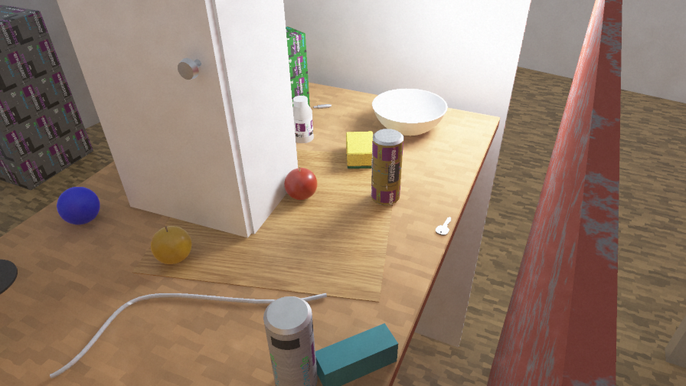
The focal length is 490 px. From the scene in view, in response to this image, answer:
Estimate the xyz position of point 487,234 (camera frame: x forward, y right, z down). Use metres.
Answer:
(2.218, 0.655, 0.189)

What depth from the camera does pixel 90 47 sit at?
0.705 meters

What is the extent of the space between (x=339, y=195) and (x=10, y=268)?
553mm

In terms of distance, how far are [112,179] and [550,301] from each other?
889 millimetres

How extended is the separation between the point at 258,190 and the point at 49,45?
2.232 m

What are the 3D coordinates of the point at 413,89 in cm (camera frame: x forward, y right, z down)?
(115.0, 16.5, -24.2)

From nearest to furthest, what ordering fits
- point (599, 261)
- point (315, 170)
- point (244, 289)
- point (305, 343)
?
1. point (599, 261)
2. point (305, 343)
3. point (244, 289)
4. point (315, 170)

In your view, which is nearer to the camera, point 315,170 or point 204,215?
point 204,215

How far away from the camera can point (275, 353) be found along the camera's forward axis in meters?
0.543

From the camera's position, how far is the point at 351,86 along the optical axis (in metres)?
1.326

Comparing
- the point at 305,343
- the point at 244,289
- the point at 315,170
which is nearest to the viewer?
the point at 305,343

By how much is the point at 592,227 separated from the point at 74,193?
32.05 inches

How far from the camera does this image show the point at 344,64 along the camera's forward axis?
4.255ft

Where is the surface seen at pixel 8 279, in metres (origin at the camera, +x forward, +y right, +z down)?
(0.757, -0.519, 0.135)

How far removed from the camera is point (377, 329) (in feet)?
2.068

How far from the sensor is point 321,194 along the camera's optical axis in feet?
3.021

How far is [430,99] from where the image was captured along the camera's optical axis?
3.725 ft

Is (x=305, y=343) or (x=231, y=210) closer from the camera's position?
(x=305, y=343)

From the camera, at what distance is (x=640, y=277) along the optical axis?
1996mm

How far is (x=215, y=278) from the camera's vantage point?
755 millimetres

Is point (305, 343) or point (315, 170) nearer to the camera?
point (305, 343)

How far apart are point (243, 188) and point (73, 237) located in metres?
0.324

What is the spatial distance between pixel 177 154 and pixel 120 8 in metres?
0.223
